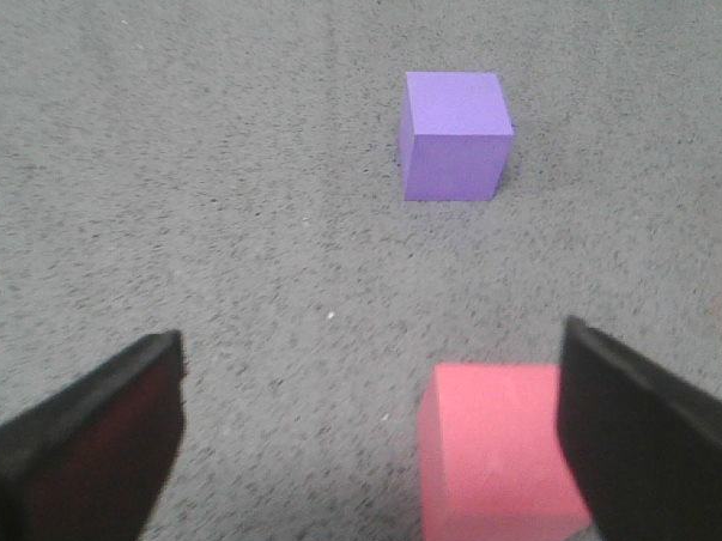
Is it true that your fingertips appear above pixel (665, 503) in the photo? Yes.
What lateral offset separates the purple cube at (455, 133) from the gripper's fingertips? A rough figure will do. Should be 5 cm to the right.
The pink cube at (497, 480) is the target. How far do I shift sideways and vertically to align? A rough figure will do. Slide 5 cm to the right and 10 cm down.
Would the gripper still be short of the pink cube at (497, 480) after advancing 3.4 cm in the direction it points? yes
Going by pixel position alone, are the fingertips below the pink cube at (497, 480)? No.
